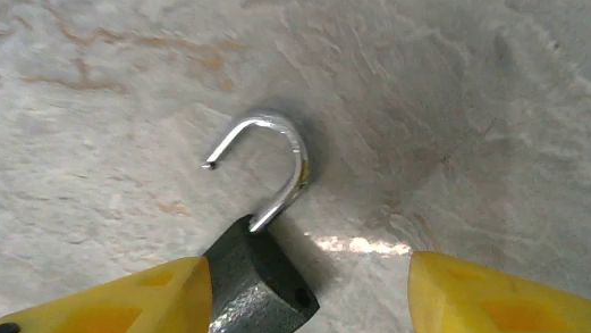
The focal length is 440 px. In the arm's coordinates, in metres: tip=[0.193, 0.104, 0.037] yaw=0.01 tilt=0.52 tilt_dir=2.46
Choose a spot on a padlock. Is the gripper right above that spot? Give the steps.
Padlock: pixel (259, 296)
Going straight down, the gripper lands at: (348, 232)
Gap right in the picture ~ -0.019 m
Gap up in the picture ~ -0.015 m
Picture right, in the arm's axes = (cos(yaw), sin(yaw)) = (cos(0.01), sin(0.01)) = (1.000, 0.010)
Picture up, in the arm's axes = (-sin(yaw), cos(yaw)) = (-0.010, 1.000)
Move = gap right * picture right + gap up * picture up = -0.019 * (1.000, 0.010) + (-0.015) * (-0.010, 1.000) = (-0.019, -0.015) m
New position = tip + move = (0.193, 0.104) + (-0.019, -0.015) = (0.174, 0.089) m
Length of the move = sqrt((-0.019)**2 + (-0.015)**2) = 0.024 m
Lined up (within 0.02 m)? 0.024 >= 0.02, so no
